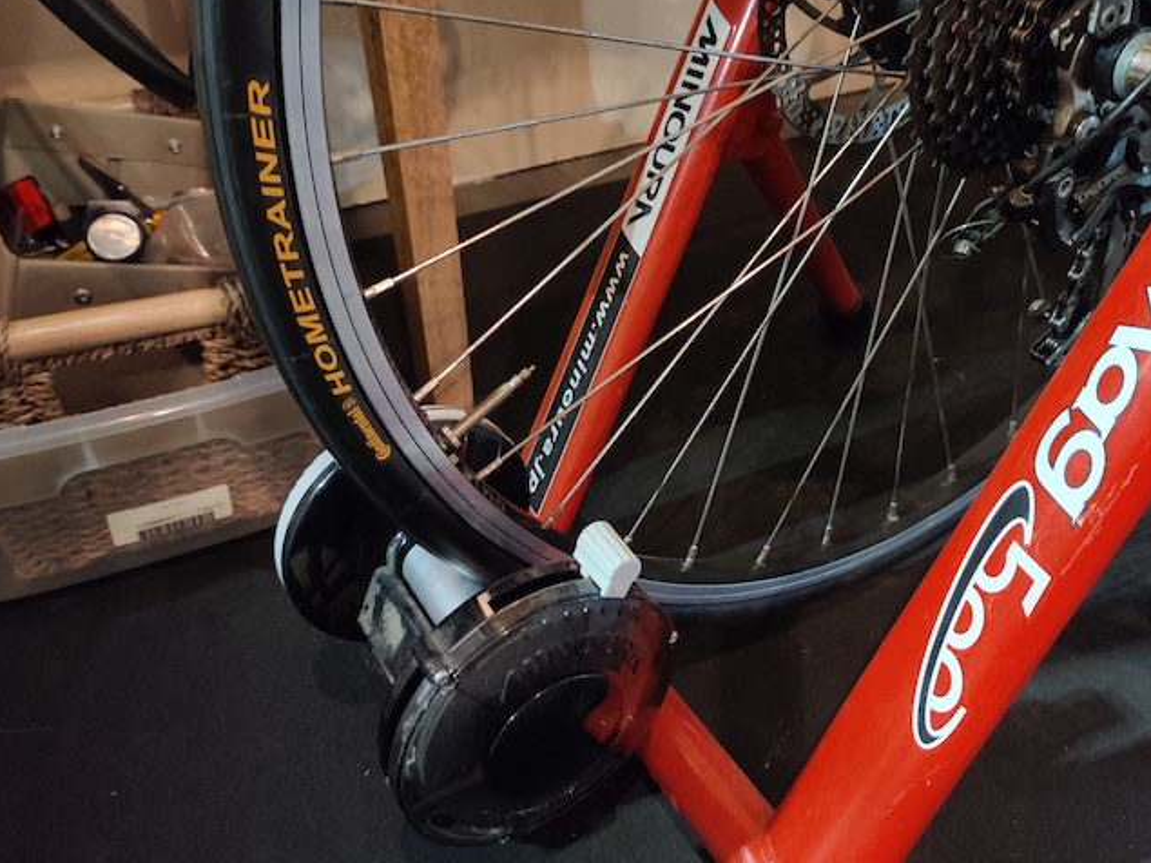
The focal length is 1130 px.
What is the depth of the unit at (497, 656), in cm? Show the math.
Opposite edges: (303, 614), (665, 617)
Actual size ~ 16.1 cm
Apparent size = sqrt((665 - 303)**2 + (617 - 614)**2) = 362 px
Distance = focal length * actual size / apparent size = 1130 * 16.1 / 362 = 50.3 cm
